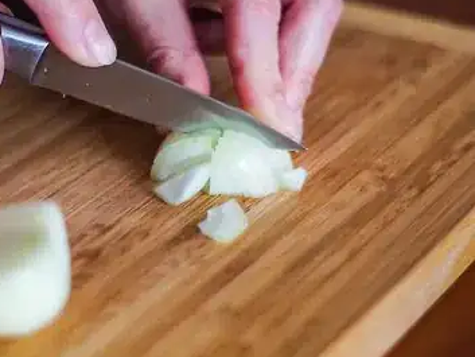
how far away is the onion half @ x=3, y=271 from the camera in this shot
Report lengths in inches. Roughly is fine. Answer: 21
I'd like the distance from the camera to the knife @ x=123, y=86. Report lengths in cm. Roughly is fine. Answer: 59
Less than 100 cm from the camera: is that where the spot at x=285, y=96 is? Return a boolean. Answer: True
